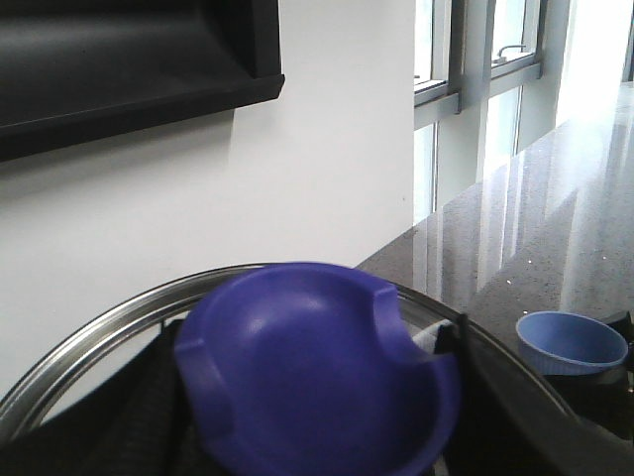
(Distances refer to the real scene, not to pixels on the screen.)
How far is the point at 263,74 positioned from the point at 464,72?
56.53 inches

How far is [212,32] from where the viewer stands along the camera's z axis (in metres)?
0.44

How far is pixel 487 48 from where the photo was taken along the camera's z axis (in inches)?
65.67

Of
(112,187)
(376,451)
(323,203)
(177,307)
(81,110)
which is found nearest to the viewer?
(376,451)

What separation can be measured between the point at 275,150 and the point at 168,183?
0.15 metres

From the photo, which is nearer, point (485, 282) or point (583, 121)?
point (485, 282)

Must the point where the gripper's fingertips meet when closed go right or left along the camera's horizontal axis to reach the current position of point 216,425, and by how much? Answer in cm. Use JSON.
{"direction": "left", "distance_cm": 2.0}

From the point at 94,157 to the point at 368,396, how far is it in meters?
0.38

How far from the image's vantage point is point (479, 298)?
26.96 inches

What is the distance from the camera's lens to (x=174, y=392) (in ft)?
0.33

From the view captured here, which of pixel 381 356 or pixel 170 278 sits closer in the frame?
pixel 381 356

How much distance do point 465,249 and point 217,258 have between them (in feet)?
1.46

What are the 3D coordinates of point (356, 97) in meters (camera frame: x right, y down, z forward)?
(0.054, -0.167, 0.679)

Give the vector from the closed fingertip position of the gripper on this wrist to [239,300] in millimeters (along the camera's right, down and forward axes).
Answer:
(-19, -12, 7)

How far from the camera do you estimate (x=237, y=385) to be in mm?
111

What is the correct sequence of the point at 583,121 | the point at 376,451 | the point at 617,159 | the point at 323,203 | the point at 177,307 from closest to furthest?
1. the point at 376,451
2. the point at 177,307
3. the point at 323,203
4. the point at 617,159
5. the point at 583,121

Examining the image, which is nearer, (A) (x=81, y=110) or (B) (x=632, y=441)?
(B) (x=632, y=441)

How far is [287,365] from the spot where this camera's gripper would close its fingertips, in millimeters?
7

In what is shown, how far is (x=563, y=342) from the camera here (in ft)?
1.53

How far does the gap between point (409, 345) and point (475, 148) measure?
1.77m

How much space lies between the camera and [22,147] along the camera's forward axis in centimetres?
32.0

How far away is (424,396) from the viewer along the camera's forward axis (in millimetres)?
106

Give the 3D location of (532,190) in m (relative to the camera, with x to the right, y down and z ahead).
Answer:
(0.449, -0.057, 1.027)

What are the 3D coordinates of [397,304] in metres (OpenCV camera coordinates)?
(0.021, 0.023, 0.130)

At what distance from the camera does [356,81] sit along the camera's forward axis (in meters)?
0.67

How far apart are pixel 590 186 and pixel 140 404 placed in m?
1.11

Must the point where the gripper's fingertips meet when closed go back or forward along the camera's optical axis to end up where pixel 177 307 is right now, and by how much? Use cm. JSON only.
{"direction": "forward", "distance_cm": 8.2}
